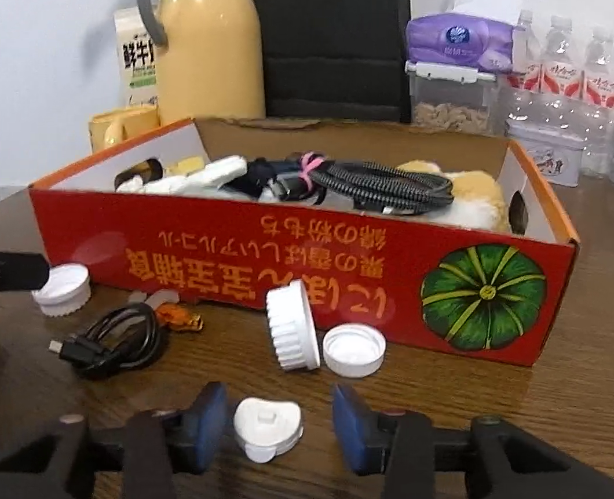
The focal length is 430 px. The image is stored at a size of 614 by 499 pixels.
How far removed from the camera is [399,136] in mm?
384

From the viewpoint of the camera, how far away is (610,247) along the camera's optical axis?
32.6 cm

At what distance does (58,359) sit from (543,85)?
2.063 ft

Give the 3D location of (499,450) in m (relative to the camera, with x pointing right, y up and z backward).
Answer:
(0.039, -0.039, -0.073)

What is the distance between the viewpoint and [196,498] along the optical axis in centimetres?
13.7

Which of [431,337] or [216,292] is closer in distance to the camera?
[431,337]

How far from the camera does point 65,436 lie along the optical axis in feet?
0.24

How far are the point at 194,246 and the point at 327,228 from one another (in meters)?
0.07

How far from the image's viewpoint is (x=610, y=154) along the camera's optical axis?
516mm

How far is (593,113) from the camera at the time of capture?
488mm

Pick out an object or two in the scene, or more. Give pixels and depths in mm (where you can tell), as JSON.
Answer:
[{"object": "upturned cap", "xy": [353, 350], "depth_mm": 201}, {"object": "orange wrapper", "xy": [178, 316], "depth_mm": 221}, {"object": "black cable", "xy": [117, 342]}]

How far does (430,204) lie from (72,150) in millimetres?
987

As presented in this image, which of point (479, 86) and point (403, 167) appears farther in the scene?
point (479, 86)

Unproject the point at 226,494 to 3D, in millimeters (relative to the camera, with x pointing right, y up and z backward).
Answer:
(-29, -90, -139)

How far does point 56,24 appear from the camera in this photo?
796mm

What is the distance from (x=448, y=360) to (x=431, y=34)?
42.2 cm

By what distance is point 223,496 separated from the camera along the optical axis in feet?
0.45

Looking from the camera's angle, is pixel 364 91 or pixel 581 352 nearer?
pixel 581 352
